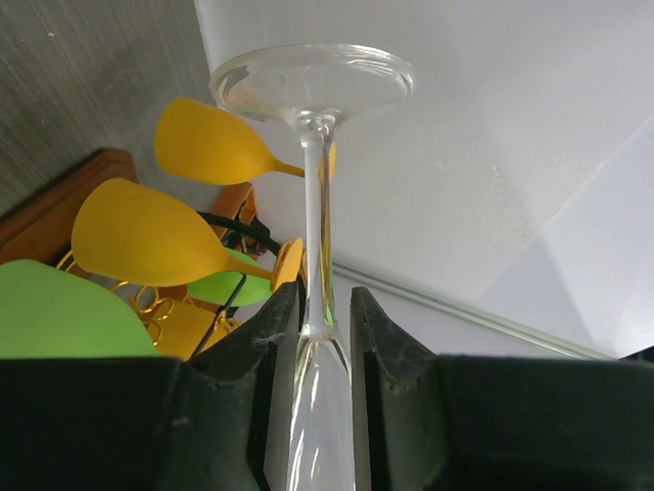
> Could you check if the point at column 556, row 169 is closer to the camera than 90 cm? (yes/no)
yes
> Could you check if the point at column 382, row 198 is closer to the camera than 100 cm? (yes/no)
yes
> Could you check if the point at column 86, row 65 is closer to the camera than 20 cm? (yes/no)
no
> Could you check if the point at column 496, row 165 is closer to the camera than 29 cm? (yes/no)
no
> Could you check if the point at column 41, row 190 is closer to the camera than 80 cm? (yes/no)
yes
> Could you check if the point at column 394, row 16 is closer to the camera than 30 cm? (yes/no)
no
